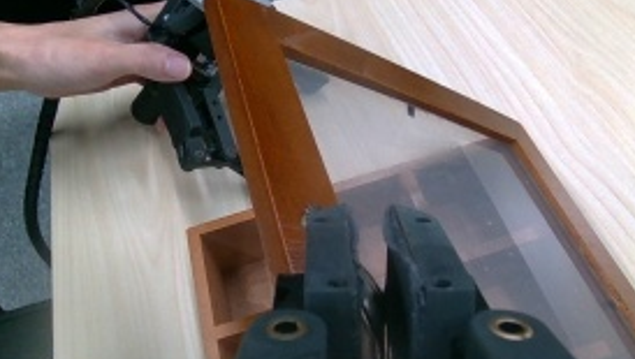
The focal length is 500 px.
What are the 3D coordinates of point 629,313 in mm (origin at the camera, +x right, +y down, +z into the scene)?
(155, 67, 243)

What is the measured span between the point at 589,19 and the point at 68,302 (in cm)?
45.3

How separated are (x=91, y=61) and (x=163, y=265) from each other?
133mm

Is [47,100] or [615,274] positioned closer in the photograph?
[615,274]

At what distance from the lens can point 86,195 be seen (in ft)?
1.224

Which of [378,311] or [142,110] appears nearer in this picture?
[378,311]

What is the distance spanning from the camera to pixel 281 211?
0.132 metres

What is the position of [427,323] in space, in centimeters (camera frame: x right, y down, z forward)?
(1.7, 2.3, 7.7)

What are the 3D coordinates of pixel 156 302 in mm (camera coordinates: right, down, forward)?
(-102, 78, 314)

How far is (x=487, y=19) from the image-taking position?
43.8cm

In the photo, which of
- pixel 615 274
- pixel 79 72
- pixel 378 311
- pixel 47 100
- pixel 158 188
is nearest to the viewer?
pixel 378 311

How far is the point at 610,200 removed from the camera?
32.2 centimetres

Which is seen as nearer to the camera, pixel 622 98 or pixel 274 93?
pixel 274 93

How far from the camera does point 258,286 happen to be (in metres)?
0.301

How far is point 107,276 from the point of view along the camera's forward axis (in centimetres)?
33.0

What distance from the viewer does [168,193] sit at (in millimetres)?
365

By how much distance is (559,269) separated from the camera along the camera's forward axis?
9.87 inches

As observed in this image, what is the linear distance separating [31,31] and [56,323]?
186 mm

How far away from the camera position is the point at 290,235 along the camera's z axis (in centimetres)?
12.5

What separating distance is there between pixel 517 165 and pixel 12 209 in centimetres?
122.9

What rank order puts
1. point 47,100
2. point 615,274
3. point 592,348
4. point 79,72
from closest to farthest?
1. point 592,348
2. point 615,274
3. point 79,72
4. point 47,100

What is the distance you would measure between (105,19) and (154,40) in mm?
45

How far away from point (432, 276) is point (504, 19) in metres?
0.411
